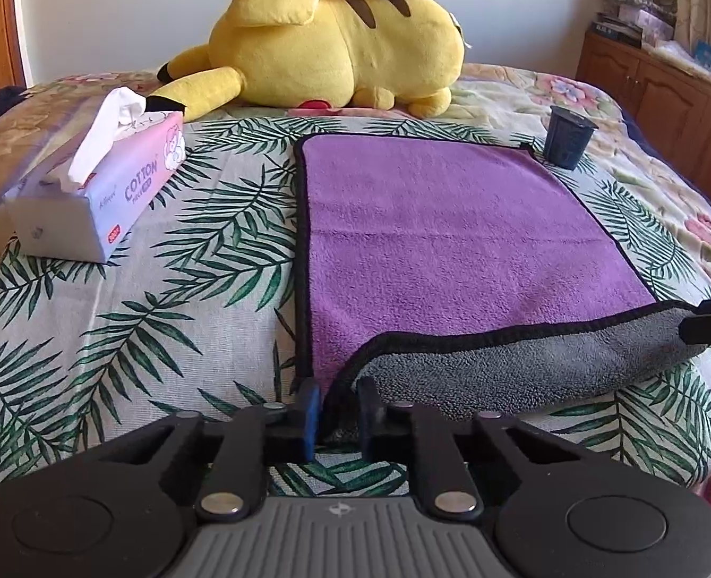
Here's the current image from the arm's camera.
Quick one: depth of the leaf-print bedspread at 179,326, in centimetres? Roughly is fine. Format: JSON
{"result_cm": 19}

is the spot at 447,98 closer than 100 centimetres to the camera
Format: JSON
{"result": true}

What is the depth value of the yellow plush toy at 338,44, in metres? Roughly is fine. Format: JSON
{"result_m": 0.46}

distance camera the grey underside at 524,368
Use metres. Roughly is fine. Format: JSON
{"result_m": 0.18}

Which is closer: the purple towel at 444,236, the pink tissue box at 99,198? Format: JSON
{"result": "pink tissue box"}

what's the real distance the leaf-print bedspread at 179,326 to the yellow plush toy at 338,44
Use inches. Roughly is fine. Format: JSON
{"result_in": 18}

